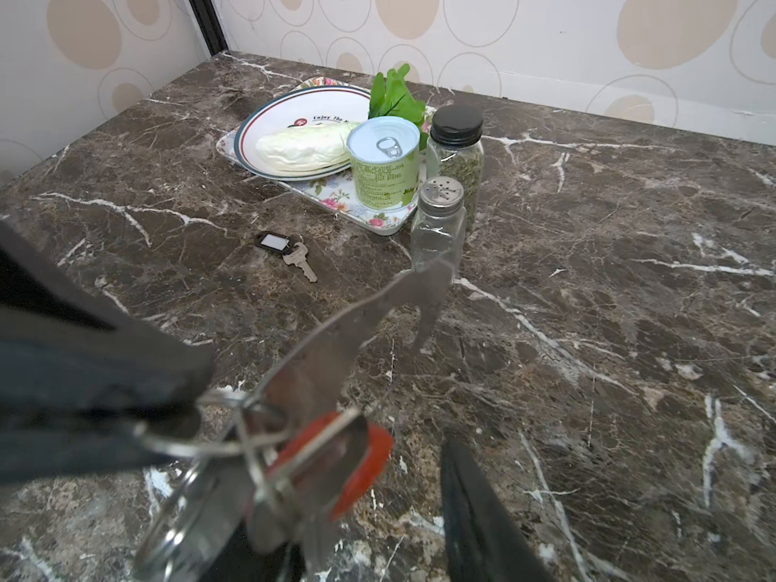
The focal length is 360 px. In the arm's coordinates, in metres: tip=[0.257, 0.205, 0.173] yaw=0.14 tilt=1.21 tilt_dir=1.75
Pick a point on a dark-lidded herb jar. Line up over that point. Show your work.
Dark-lidded herb jar: at (454, 136)
Going straight down, the gripper lands at: (400, 543)
Gap right in the picture ≈ 0.061 m
Gap up in the picture ≈ 0.236 m
Picture right, in the arm's axes = (cos(yaw), sin(yaw)) = (cos(0.14), sin(0.14)) = (0.990, 0.140)
Picture up, in the arm's axes = (-sin(yaw), cos(yaw)) = (-0.140, 0.990)
Move = gap right × picture right + gap up × picture up = 0.061 × (0.990, 0.140) + 0.236 × (-0.140, 0.990) = (0.027, 0.242) m
Goal = tip + move = (0.257, 0.205) + (0.027, 0.242) = (0.284, 0.447) m
Distance to move = √(0.027² + 0.242²) = 0.244 m
Already lined up (within 0.02 m)? 0.244 ≥ 0.02, so no
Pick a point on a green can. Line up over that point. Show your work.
Green can: at (383, 143)
Going straight down, the gripper lands at: (400, 543)
Gap right in the picture ≈ 0.002 m
Gap up in the picture ≈ 0.296 m
Picture right, in the arm's axes = (cos(yaw), sin(yaw)) = (cos(0.14), sin(0.14)) = (0.990, 0.140)
Picture up, in the arm's axes = (-sin(yaw), cos(yaw)) = (-0.140, 0.990)
Move = gap right × picture right + gap up × picture up = 0.002 × (0.990, 0.140) + 0.296 × (-0.140, 0.990) = (-0.039, 0.293) m
Goal = tip + move = (0.257, 0.205) + (-0.039, 0.293) = (0.218, 0.498) m
Distance to move = √((-0.039)² + 0.293²) = 0.296 m
Already lined up (within 0.02 m)? 0.296 ≥ 0.02, so no
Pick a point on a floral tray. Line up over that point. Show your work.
Floral tray: at (330, 192)
Going straight down, the gripper lands at: (400, 543)
Gap right in the picture ≈ -0.065 m
Gap up in the picture ≈ 0.307 m
Picture right, in the arm's axes = (cos(yaw), sin(yaw)) = (cos(0.14), sin(0.14)) = (0.990, 0.140)
Picture up, in the arm's axes = (-sin(yaw), cos(yaw)) = (-0.140, 0.990)
Move = gap right × picture right + gap up × picture up = -0.065 × (0.990, 0.140) + 0.307 × (-0.140, 0.990) = (-0.107, 0.295) m
Goal = tip + move = (0.257, 0.205) + (-0.107, 0.295) = (0.150, 0.500) m
Distance to move = √((-0.107)² + 0.295²) = 0.314 m
Already lined up (within 0.02 m)? 0.314 ≥ 0.02, so no
